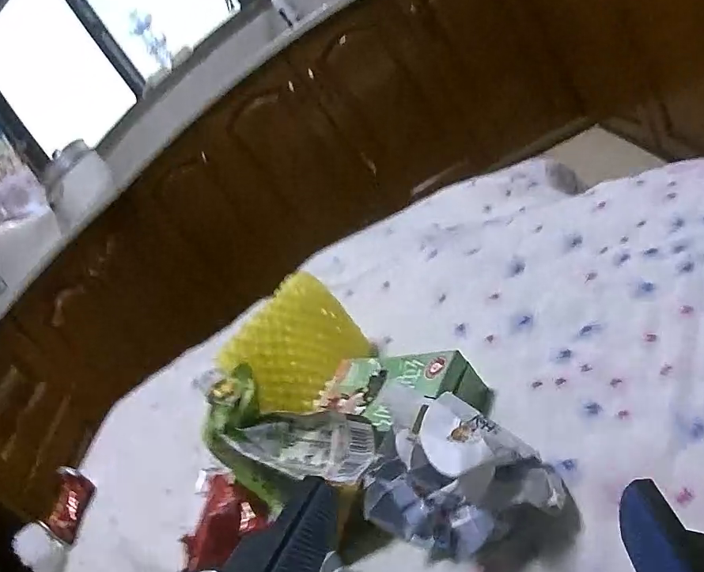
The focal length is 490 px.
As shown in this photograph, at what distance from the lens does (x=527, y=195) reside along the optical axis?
0.455m

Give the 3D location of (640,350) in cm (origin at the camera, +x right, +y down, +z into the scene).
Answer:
(12.3, 2.6, 18.2)

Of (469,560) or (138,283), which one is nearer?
(469,560)

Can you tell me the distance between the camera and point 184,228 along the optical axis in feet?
5.257

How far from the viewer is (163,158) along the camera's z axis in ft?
4.902

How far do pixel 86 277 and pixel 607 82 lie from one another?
1.486m

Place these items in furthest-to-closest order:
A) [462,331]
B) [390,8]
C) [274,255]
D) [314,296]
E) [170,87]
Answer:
[170,87], [274,255], [390,8], [314,296], [462,331]

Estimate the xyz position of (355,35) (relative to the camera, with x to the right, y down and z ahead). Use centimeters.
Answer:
(-2.9, -73.9, 131.0)

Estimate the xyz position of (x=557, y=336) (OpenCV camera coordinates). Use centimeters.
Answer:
(9.9, 2.4, 22.1)

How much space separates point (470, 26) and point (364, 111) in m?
0.406

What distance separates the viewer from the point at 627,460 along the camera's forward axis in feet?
0.494

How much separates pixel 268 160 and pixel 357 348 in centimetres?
129.0

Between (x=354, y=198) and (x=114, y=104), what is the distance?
1.421 meters

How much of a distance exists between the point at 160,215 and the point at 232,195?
279 mm

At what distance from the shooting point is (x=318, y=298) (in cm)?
30.3

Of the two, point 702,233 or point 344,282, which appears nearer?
point 702,233

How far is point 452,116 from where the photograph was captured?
55.62 inches

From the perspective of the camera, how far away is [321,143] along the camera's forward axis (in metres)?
1.465

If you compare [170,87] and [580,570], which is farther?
[170,87]

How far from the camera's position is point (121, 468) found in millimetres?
507

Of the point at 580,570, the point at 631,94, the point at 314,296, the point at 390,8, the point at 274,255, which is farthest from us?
the point at 274,255

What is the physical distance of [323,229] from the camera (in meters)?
1.594

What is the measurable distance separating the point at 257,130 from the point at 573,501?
57.74 inches
